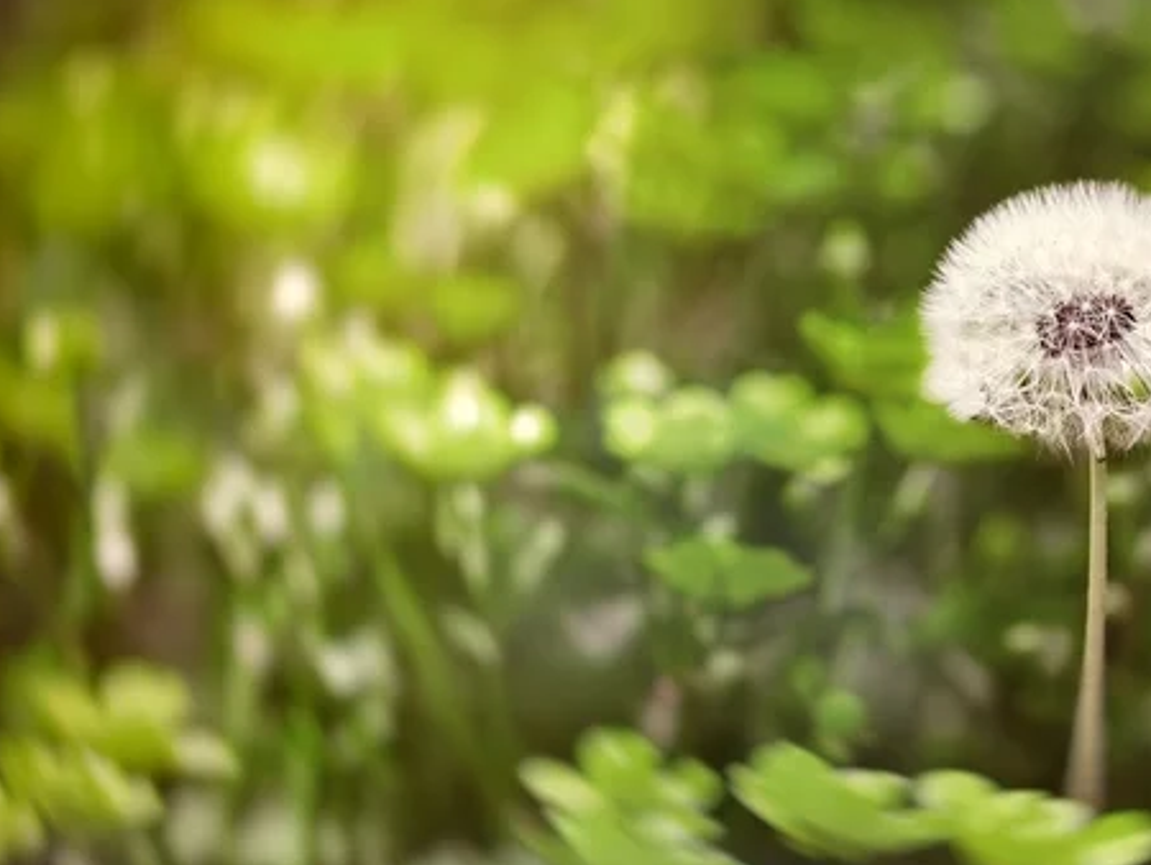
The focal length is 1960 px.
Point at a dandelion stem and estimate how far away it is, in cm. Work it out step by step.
Pixel: (1093, 651)
Edges: (1085, 802), (1101, 444)
Span in pixels = sqrt((1101 - 1085)^2 + (802 - 444)^2) = 358 px
True span ≈ 4.9 cm
Distance = focal length * true span / span in pixels = 1960 * 4.9 / 358 = 26.8 cm
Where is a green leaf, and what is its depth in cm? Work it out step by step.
Pixel: (832, 804)
Edges: (730, 774), (939, 840)
Span in pixels = sqrt((939 - 730)^2 + (840 - 774)^2) = 219 px
True span ≈ 3.1 cm
Distance = focal length * true span / span in pixels = 1960 * 3.1 / 219 = 27.7 cm
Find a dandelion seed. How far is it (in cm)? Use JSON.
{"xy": [1083, 318], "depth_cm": 25.8}
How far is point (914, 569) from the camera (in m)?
0.277
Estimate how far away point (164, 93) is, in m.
0.299
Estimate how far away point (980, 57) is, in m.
0.283
